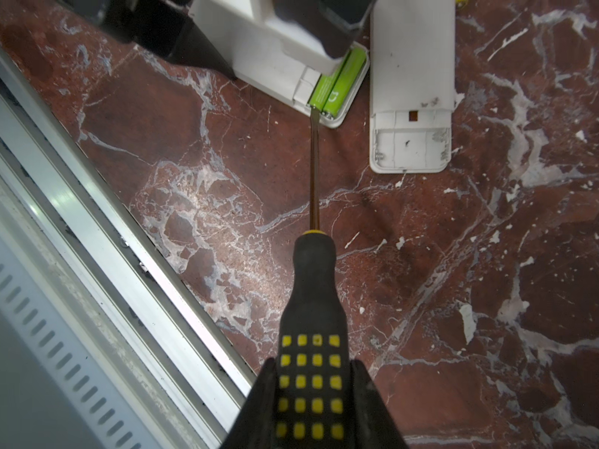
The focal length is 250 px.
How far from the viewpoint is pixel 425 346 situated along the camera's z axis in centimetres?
18.6

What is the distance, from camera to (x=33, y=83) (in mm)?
214

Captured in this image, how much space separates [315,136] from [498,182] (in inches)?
5.40

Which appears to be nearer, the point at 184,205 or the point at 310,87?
the point at 310,87

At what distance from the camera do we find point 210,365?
20.6 cm

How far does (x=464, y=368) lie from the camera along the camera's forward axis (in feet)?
0.602

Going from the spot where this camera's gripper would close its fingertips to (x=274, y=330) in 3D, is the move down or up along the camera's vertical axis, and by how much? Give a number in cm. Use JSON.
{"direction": "down", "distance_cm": 2.6}

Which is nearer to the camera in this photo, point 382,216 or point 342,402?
point 342,402

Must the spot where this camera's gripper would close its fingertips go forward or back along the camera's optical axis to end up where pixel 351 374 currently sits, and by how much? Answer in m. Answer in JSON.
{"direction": "back", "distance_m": 0.023}

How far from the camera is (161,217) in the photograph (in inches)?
8.09

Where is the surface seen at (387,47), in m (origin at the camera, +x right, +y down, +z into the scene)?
(0.059, -0.110, 0.166)

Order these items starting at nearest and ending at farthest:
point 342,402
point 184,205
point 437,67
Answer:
point 342,402
point 437,67
point 184,205

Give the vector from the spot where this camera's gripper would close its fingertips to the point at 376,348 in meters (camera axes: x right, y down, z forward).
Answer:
(0.056, 0.037, 0.096)

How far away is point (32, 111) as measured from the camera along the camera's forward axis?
0.214 m

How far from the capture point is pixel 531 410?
179 mm

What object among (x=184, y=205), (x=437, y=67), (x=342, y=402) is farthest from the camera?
(x=184, y=205)

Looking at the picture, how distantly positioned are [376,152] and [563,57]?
0.144 meters

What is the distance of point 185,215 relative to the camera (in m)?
0.203

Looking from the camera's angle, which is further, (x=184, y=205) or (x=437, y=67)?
(x=184, y=205)

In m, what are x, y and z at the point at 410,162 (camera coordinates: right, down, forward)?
(0.080, -0.042, 0.179)

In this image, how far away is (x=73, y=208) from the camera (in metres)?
0.213

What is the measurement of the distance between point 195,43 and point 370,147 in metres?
0.120

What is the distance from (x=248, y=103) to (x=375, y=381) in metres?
0.221

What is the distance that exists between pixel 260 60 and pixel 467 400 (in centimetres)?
27.6

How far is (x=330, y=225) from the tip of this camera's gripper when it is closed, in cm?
11.1

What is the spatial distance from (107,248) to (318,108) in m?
0.196

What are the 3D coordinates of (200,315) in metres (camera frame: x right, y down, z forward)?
(-0.079, 0.068, 0.206)
